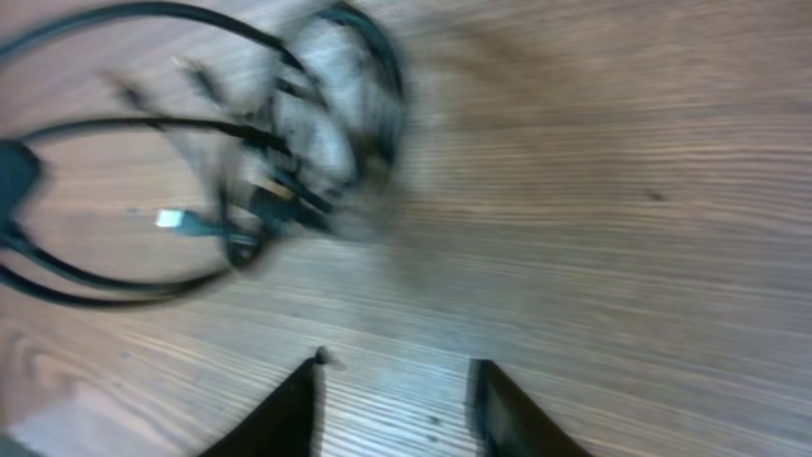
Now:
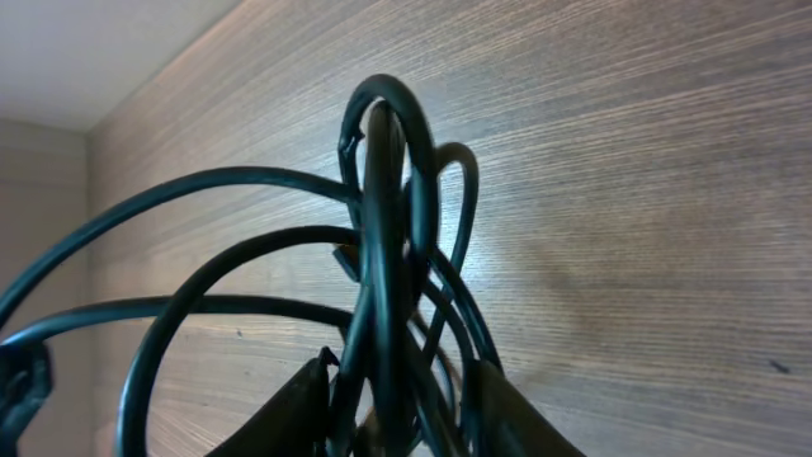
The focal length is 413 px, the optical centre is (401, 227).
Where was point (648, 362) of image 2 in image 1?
[541, 202]
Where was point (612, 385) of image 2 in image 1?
[506, 227]
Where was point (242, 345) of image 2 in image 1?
[137, 223]
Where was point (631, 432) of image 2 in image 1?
[519, 270]
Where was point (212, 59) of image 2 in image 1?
out of view
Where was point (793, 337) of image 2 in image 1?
[670, 165]
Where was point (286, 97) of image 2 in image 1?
out of view
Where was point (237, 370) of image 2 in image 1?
[134, 248]
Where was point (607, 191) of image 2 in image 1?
[518, 20]
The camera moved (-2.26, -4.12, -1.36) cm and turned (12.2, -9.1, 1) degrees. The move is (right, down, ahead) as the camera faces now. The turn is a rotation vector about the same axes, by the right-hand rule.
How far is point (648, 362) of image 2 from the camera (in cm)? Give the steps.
Same point in image 1: (541, 202)
Lens distortion: small
Corrected for the turn = (541, 202) rotated by (-12.2, 9.1, -1) degrees = (621, 289)
Shift in y = 289 - 362 = -73 px
Pixels from centre = 289 - 227 = 62 px
Depth = (focal length * move down - pixels from centre * move ahead) / shift = (413 * (-4.12) - 62 * (-1.36)) / (-73) = (-1701.56 - (-84.32)) / (-73) = -1617.24 / (-73) = 22.2 cm
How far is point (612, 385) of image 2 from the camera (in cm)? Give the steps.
Same point in image 1: (506, 227)
Lens distortion: small
Corrected for the turn = (506, 227) rotated by (-12.2, 9.1, -1) degrees = (584, 316)
Shift in y = 316 - 385 = -69 px
Pixels from centre = 316 - 227 = 89 px
Depth = (focal length * move down - pixels from centre * move ahead) / shift = (413 * (-4.12) - 89 * (-1.36)) / (-69) = (-1701.56 - (-121.04)) / (-69) = -1580.52 / (-69) = 22.9 cm
